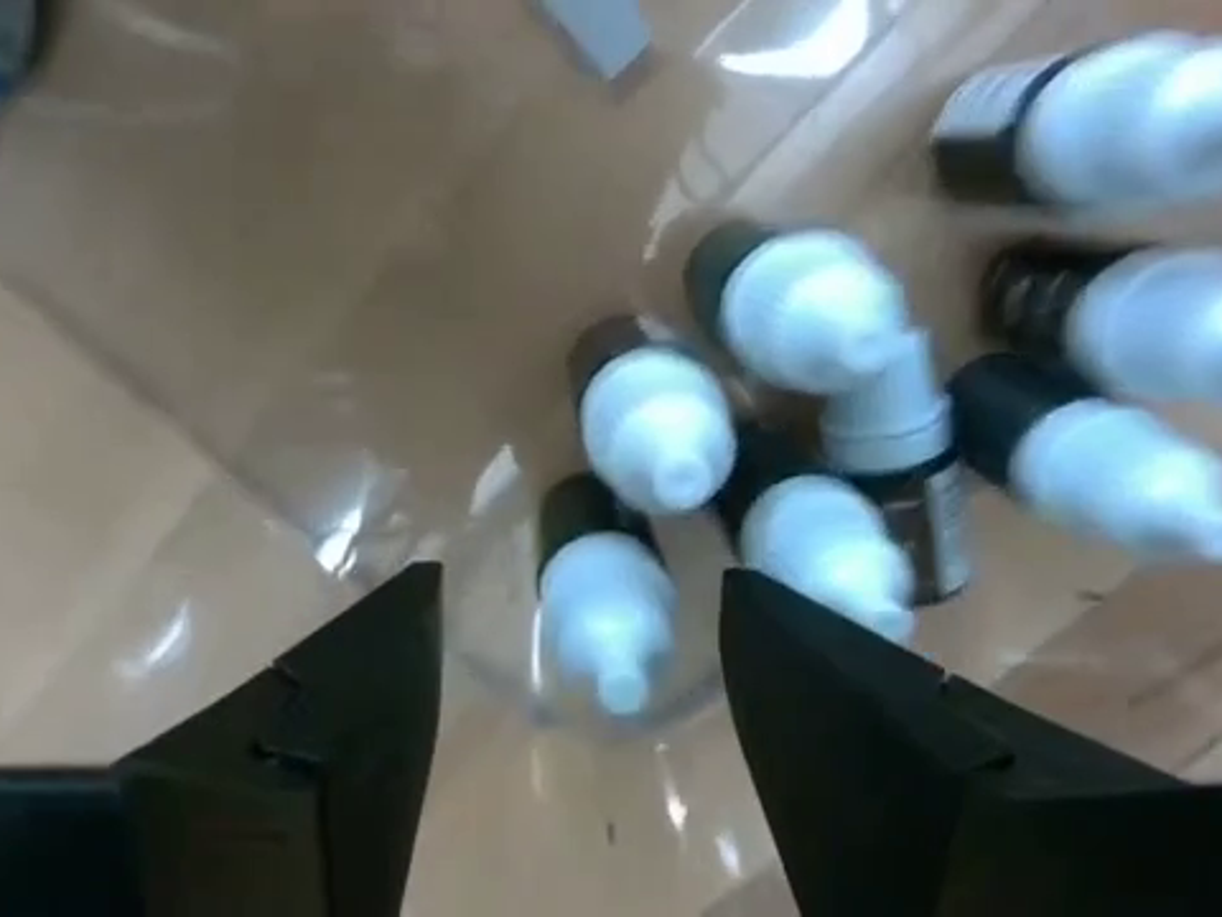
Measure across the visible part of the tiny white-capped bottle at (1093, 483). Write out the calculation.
Real size ~ 1.7 cm
Endpoints: (1069, 529), (1135, 408)
Size in the image = sqrt((1135 - 1069)**2 + (529 - 408)**2) = 138 px
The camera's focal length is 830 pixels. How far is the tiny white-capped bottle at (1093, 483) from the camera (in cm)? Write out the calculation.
Distance from the camera = focal length * real size / size in the image = 830 * 1.7 / 138 = 10.2 cm
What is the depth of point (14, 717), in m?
0.159
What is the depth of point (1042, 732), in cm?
6.5
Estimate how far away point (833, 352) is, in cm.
9.4
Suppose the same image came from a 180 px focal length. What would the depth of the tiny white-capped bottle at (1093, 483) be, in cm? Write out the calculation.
Distance from the camera = focal length * real size / size in the image = 180 * 1.7 / 138 = 2.2 cm
